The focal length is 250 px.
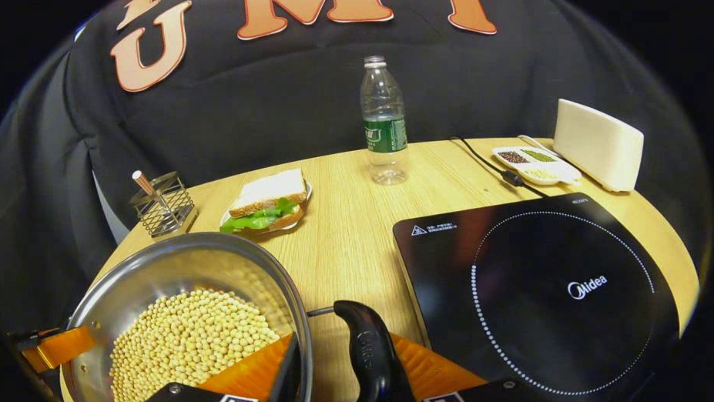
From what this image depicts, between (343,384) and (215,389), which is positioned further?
(343,384)

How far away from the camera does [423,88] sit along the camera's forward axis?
0.583m

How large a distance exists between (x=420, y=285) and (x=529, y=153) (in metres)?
0.472

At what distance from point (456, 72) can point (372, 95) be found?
1.230 feet

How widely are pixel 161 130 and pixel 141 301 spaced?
2.071ft

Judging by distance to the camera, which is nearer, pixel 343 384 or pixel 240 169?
pixel 343 384

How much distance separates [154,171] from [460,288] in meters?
0.845

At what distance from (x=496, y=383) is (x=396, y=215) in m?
0.283

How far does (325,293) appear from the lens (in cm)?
23.4

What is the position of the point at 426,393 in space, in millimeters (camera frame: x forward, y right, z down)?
(66, 30, 80)

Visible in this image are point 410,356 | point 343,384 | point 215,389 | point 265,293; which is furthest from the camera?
point 265,293

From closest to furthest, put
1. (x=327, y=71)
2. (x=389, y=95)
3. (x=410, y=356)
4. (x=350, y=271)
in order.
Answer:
1. (x=410, y=356)
2. (x=350, y=271)
3. (x=389, y=95)
4. (x=327, y=71)

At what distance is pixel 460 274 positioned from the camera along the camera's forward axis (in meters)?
0.177

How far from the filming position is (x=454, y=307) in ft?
0.494

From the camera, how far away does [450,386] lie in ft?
0.229

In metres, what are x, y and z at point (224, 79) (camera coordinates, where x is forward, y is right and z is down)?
(0.555, -0.339, -0.403)

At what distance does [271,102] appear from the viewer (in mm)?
631

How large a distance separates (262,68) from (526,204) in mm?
668

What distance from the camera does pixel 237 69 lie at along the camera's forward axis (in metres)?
0.543

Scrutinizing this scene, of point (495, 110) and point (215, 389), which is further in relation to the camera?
point (495, 110)

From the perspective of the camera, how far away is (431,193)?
38.0cm

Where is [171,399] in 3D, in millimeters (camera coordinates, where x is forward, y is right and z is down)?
(42, -67, 76)

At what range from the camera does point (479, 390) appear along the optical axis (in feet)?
0.195
